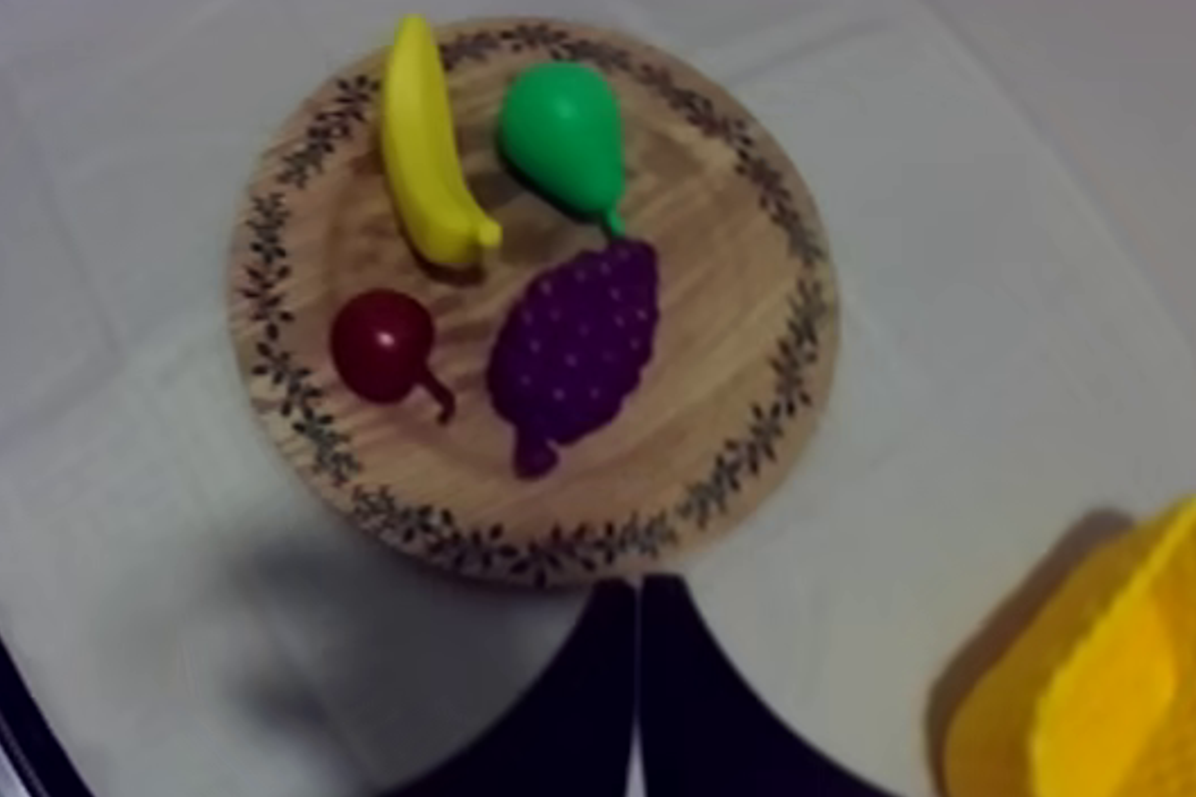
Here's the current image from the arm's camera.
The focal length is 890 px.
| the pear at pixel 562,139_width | 2.5 inches. |
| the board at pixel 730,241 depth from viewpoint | 18.6 inches. |
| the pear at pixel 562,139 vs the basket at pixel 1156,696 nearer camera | The pear. |
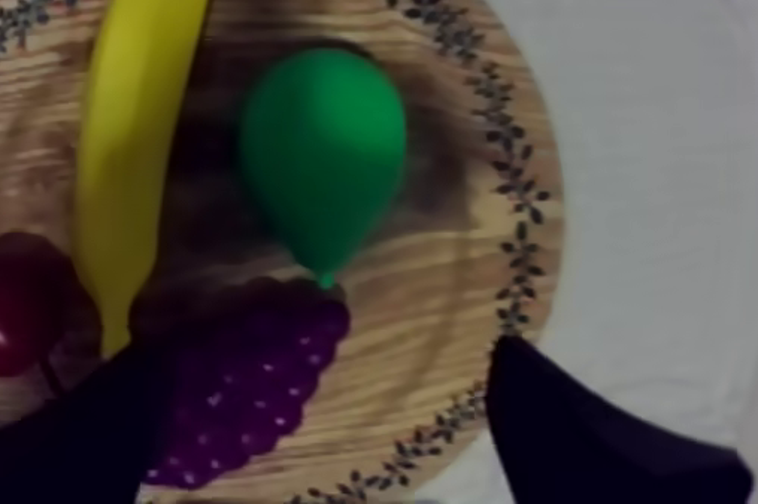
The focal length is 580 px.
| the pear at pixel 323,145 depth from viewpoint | 7.5 inches. |
